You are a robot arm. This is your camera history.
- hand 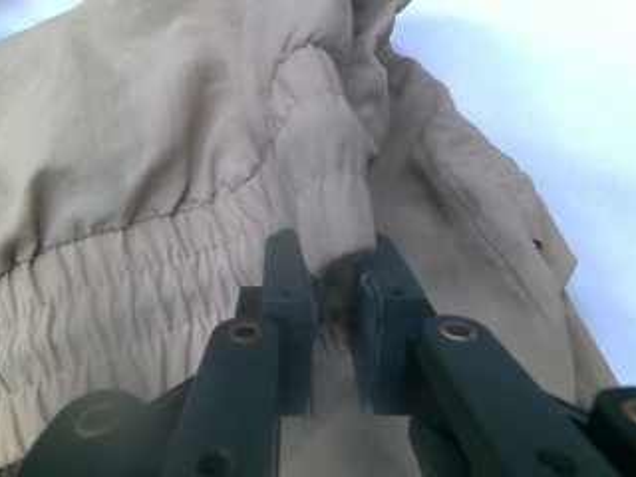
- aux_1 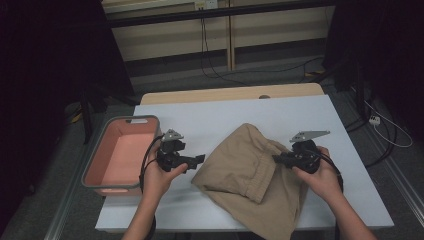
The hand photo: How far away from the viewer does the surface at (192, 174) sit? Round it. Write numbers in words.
seven inches
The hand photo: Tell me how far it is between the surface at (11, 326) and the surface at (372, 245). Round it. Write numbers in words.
six inches
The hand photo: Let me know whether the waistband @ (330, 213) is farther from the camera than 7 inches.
no
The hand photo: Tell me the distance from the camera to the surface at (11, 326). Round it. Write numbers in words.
six inches
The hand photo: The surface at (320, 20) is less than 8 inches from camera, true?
yes
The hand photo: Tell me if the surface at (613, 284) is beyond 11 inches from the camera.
no
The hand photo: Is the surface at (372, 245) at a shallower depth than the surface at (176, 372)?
yes
